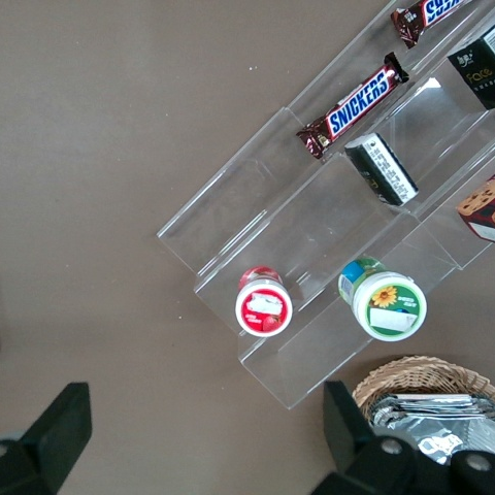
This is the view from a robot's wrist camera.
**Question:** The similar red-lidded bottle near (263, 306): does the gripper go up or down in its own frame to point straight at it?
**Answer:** down

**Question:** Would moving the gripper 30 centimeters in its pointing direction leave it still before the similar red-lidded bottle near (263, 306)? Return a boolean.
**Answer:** false

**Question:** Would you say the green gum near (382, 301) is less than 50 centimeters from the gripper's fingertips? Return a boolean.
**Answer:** true

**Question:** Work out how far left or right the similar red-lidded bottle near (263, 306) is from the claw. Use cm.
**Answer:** right: 3.7 centimeters

